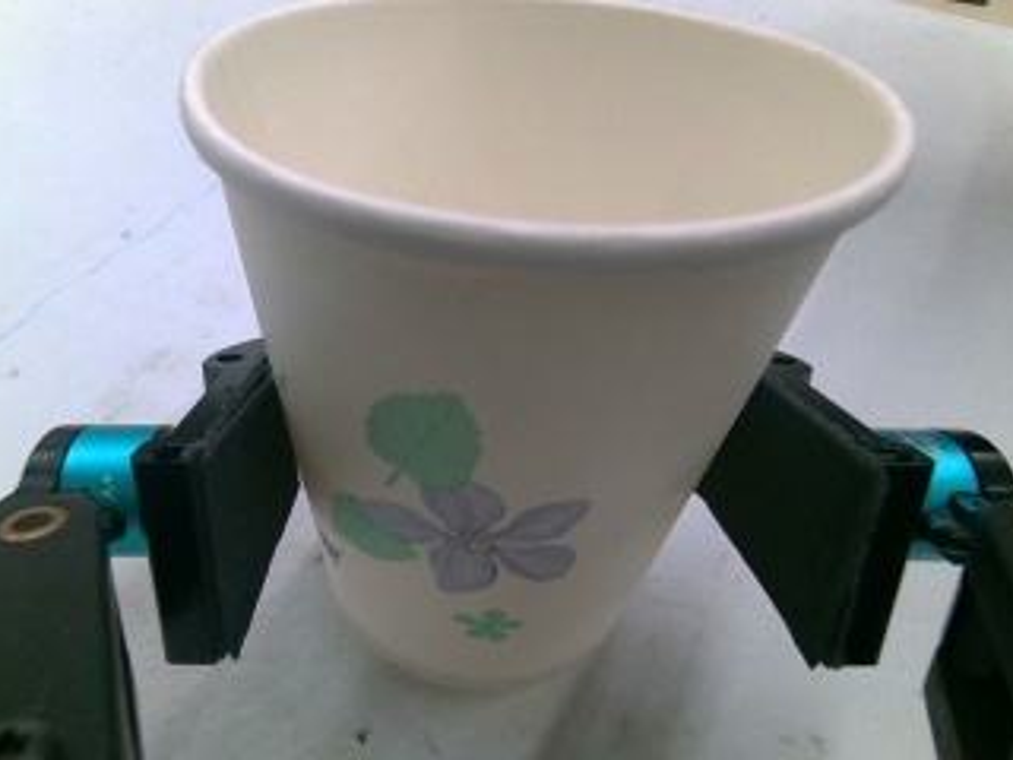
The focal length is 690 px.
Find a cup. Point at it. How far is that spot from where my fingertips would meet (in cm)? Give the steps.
Where the fingertips would meet: pixel (495, 424), depth ≈ 11.4 cm
Cup: pixel (552, 185), depth ≈ 9.4 cm
Forward = object depth - fingertip depth = 9.4 - 11.4 = -2.0 cm
Right of the fingertips ≈ 0.6 cm
Down from the fingertips ≈ -3.4 cm
Straight-line distance = √(forward² + right² + down²) = √((-2.0)² + 0.6² + (-3.4)²) = 4.0 cm
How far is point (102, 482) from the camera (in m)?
0.077
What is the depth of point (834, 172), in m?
0.064
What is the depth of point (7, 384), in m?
0.148
